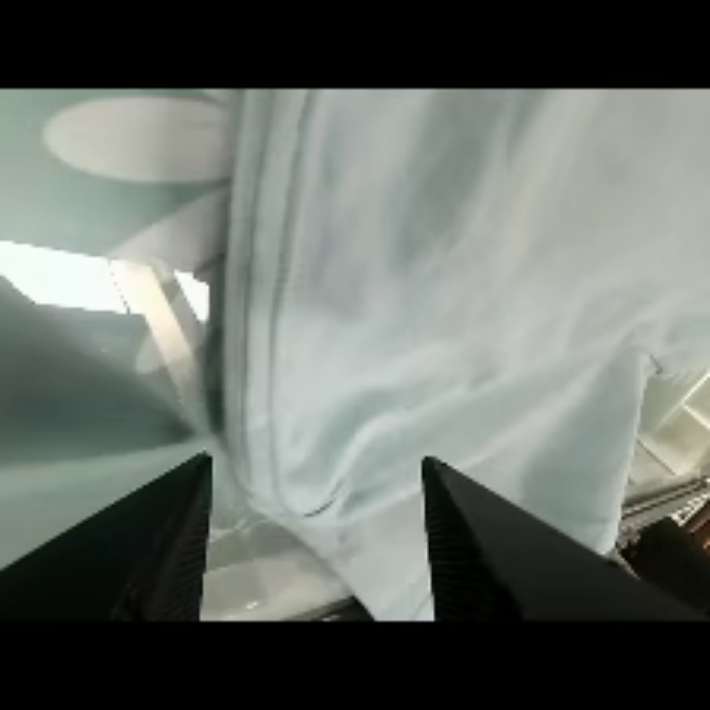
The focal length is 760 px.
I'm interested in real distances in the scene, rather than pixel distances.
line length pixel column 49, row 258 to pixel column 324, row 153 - 5.4 cm.
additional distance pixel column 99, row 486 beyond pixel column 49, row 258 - 4.7 cm.
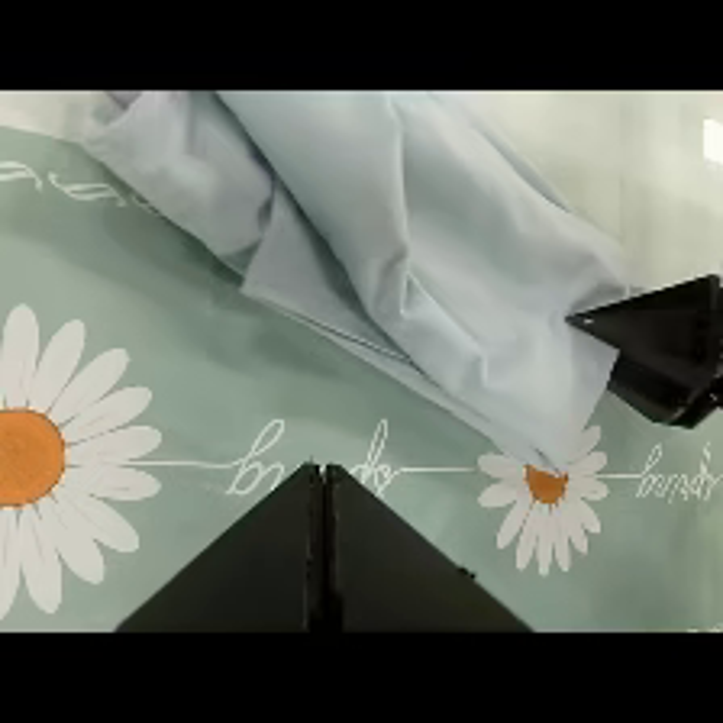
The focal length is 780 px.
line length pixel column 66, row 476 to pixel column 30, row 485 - 1.4 cm.
